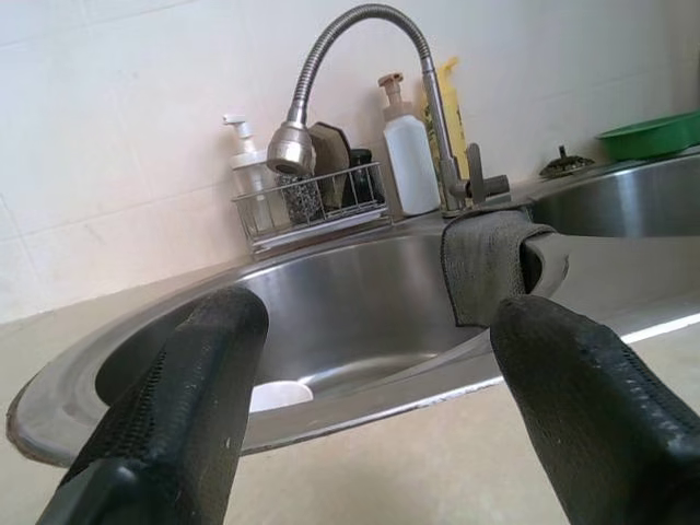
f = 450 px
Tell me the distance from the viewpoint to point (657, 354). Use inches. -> 6.1in.
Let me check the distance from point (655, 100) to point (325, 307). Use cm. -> 64.8cm.
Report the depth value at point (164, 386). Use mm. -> 62mm.
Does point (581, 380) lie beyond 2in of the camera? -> Yes.
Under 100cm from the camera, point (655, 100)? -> Yes.
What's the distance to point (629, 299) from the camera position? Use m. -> 0.214m.
